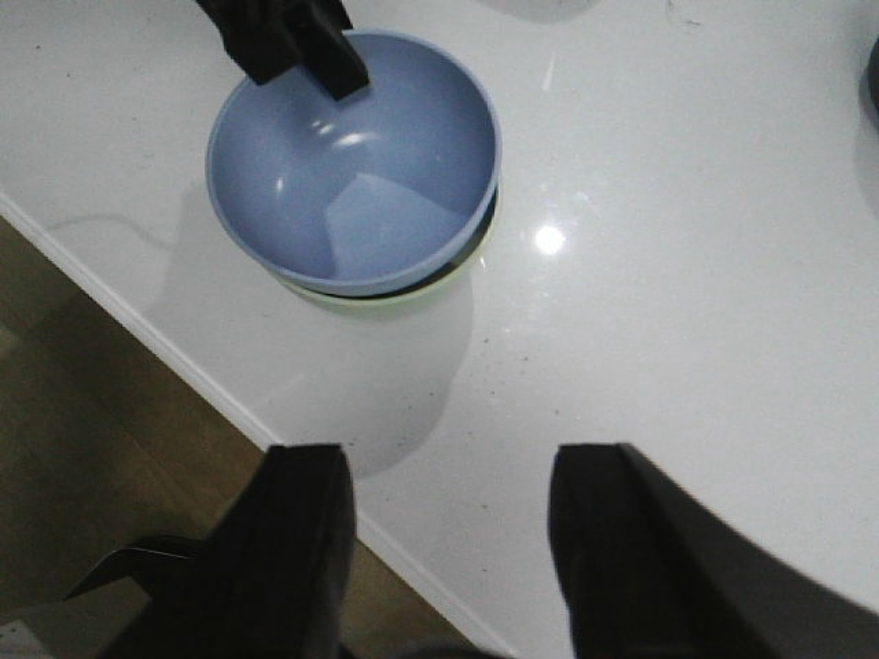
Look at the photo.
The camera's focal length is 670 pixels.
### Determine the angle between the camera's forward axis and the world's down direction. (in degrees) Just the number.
24

